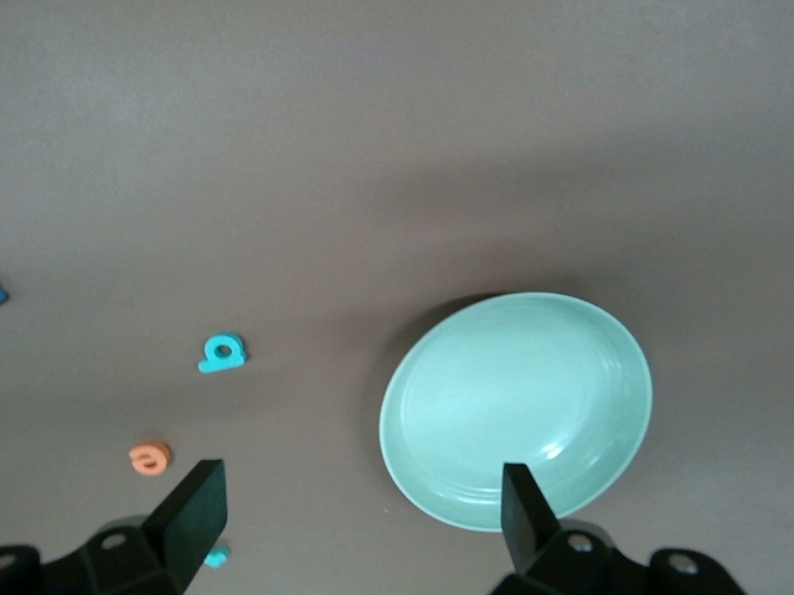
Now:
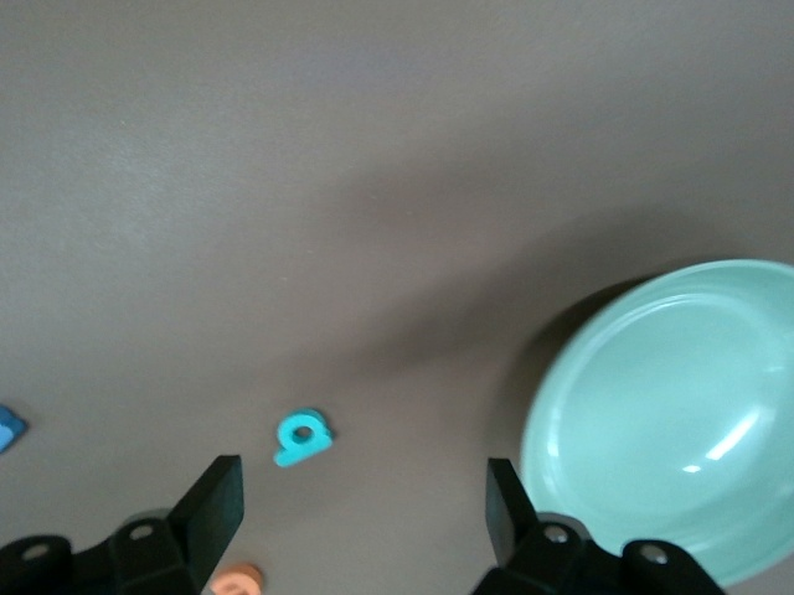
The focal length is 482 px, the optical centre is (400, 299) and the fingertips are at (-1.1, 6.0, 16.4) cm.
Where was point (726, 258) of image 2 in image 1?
[561, 293]
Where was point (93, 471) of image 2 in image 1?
[53, 344]
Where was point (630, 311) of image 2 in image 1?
[486, 315]
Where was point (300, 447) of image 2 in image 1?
[219, 361]
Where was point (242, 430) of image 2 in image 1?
[177, 338]
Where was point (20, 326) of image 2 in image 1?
[18, 220]
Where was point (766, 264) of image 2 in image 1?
[589, 305]
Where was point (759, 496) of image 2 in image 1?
[566, 471]
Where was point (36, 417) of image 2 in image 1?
[16, 291]
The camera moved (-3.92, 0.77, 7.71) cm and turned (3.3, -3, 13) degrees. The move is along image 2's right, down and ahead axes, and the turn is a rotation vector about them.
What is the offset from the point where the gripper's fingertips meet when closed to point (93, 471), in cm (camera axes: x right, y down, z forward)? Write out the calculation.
In image 1: (53, 344)
Lens distortion: small
Corrected for the turn = (53, 344) rotated by (-3.3, 3, -13) degrees = (107, 443)
Shift in y = 443 - 471 = -28 px
Pixels from centre = 443 - 299 = 144 px
Depth = (focal length * move down - pixels from centre * move ahead) / shift = (482 * 0.77 - 144 * 7.71) / (-28) = (371.14 - 1110.24) / (-28) = -739.1 / (-28) = 26.4 cm
Right of the camera ~ -17.0 cm
Down from the camera ~ 9.6 cm
From the fingertips = (right, down, depth) - fingertips = (-17.0, 9.6, 26.4) - (-1.1, 6.0, 16.4) = (-15.9, 3.6, 10.0) cm
Is that point where the fingertips would close? no
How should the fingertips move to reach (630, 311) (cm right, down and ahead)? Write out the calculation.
In image 1: (486, 315)
Lens distortion: small
Corrected for the turn = (486, 315) rotated by (-3.3, 3, -13) degrees = (517, 320)
Shift in x = 517 - 630 = -113 px
Pixels from centre = 517 - 400 = 117 px
Depth = (focal length * move right - pixels from centre * move ahead) / shift = (482 * (-3.92) - 117 * 7.71) / (-113) = (-1889.44 - 902.07) / (-113) = -2791.51 / (-113) = 24.7 cm
Right of the camera = (x - centre x) * depth / focal length = (630 - 400) * 24.7 / 482 = 11.8 cm
Down from the camera = (y - centre y) * depth / focal length = (311 - 299) * 24.7 / 482 = 0.6 cm
From the fingertips = (right, down, depth) - fingertips = (11.8, 0.6, 24.7) - (-1.1, 6.0, 16.4) = (12.9, -5.4, 8.3) cm
Is that point where the fingertips would close? no
